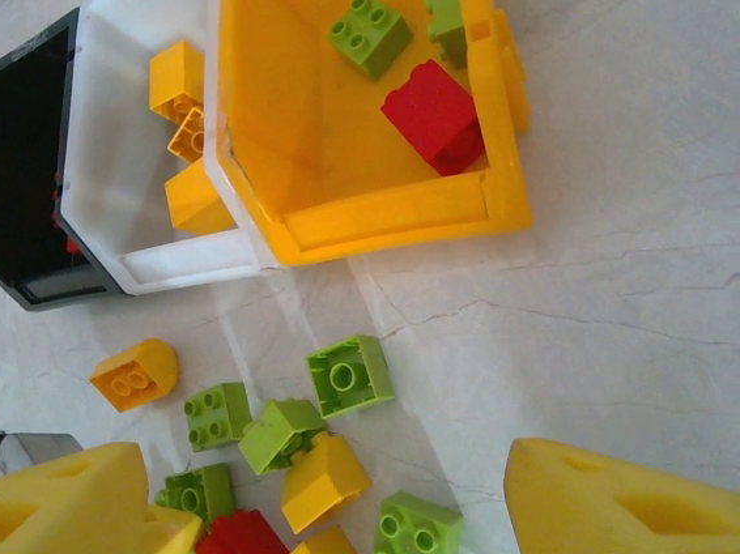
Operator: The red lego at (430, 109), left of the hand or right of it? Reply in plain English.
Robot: Aligning the TCP with the red lego at (430, 109) requires a shift to the right.
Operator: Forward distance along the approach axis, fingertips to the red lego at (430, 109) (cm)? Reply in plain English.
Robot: The approach-axis offset between the TCP and the red lego at (430, 109) is 16.7cm.
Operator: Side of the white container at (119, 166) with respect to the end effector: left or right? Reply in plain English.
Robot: The side of the gripper that the white container at (119, 166) is on is the left.
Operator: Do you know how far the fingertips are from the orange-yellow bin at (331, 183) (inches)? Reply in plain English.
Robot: The gap between the jaw tips and the orange-yellow bin at (331, 183) is about 8.2in.
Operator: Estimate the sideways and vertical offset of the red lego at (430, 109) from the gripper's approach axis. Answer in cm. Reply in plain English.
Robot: To line the gripper up with the red lego at (430, 109) in its own frame, it should move 4.8cm to the right and 3.8cm up.
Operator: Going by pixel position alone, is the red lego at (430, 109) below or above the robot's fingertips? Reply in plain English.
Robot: The red lego at (430, 109) appears above the robot's fingertips in the photo.
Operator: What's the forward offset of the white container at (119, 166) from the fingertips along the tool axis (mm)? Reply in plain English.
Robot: In the gripper's forward direction, the gap from the tips to the white container at (119, 166) measures 259mm.
